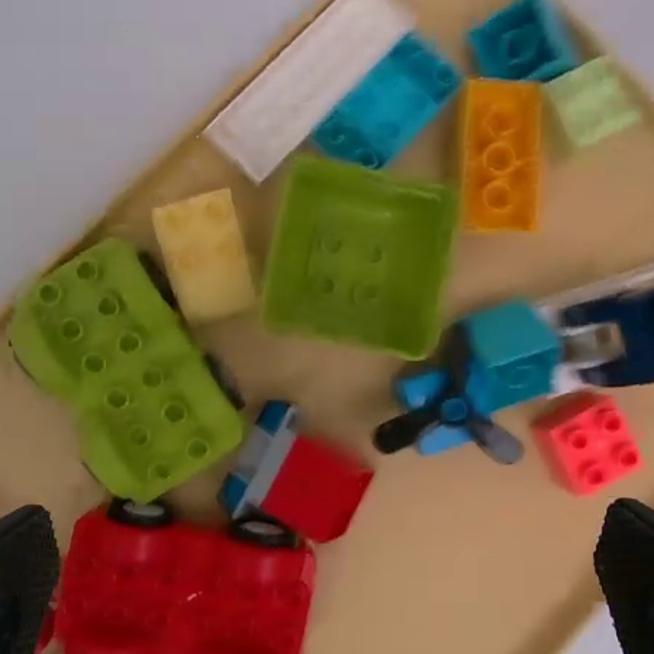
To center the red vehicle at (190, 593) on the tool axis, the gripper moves 53 millimetres to the left and 113 millimetres down.
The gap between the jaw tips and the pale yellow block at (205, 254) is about 158 millimetres.
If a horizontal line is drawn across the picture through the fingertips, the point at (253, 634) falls below it.
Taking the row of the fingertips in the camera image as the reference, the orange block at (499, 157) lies above it.
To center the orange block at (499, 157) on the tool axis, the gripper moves 72 millimetres to the right and 33 millimetres up.
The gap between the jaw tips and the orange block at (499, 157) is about 192 millimetres.
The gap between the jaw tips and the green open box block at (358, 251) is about 147 millimetres.
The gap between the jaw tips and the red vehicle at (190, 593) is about 147 millimetres.
